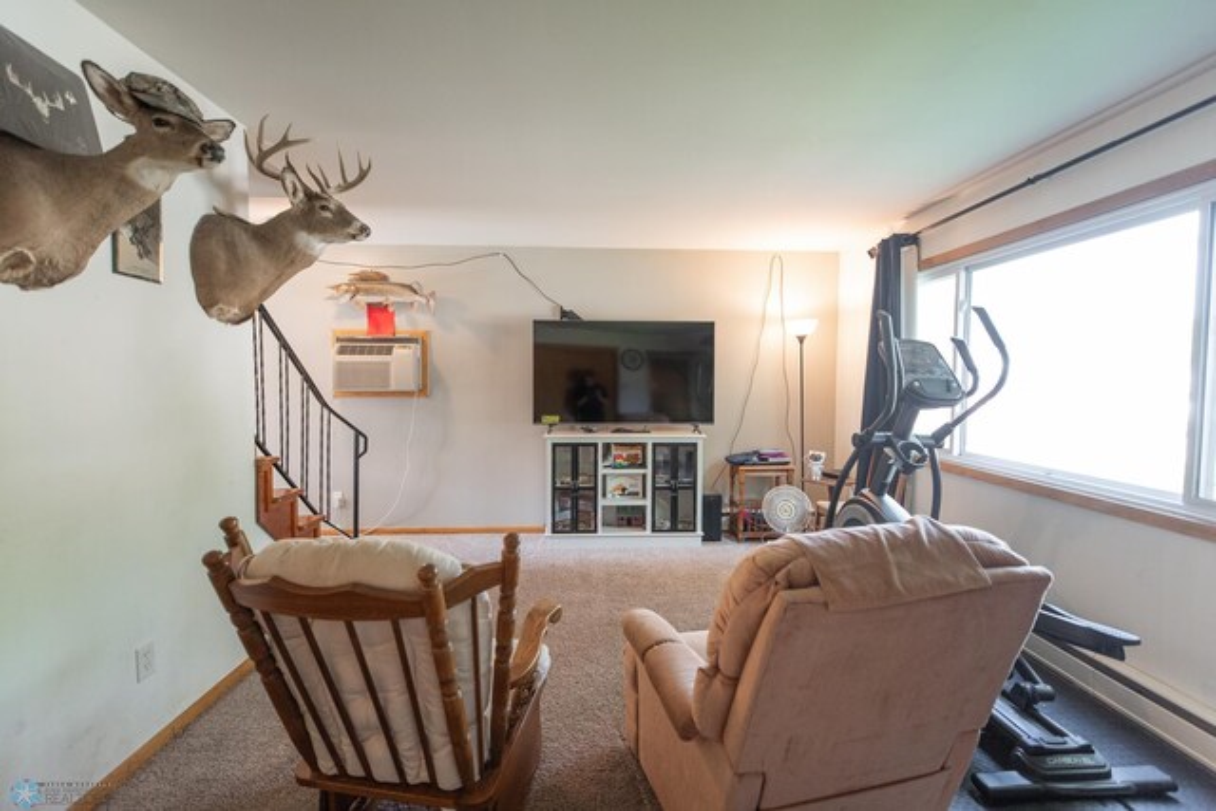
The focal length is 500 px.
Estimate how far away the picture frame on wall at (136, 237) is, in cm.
174.0
